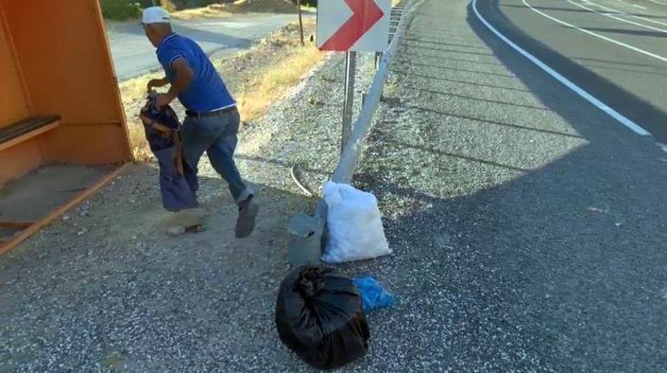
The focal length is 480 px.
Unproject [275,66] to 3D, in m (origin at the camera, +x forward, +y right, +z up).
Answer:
(14.36, -1.72, 3.59)

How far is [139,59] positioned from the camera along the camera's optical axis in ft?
54.5

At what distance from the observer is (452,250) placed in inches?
143

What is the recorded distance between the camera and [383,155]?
18.1 feet

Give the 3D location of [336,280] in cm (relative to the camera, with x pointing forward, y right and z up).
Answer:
(270, 2, -53)

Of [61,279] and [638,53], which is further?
[638,53]

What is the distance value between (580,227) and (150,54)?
16829 mm

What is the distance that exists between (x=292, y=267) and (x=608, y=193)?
324 centimetres

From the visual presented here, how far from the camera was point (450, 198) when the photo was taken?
4.48 metres

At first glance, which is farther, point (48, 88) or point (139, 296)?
point (48, 88)

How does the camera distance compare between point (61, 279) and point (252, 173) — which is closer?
point (61, 279)

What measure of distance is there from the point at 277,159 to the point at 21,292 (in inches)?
115

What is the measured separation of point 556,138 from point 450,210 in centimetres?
274

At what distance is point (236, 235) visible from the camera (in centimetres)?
389

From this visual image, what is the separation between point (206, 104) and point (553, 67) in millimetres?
9037

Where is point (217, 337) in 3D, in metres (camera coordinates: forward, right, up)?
(2.80, -0.67, -0.88)

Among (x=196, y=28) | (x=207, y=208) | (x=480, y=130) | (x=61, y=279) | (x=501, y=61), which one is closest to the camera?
(x=61, y=279)

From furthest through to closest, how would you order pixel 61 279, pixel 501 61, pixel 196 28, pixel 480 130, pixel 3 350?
pixel 196 28
pixel 501 61
pixel 480 130
pixel 61 279
pixel 3 350

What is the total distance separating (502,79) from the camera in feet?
30.3

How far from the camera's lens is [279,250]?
3674 mm

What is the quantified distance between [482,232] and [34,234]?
3.75 m

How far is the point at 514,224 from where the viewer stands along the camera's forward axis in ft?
13.3

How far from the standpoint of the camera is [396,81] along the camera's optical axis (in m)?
8.90
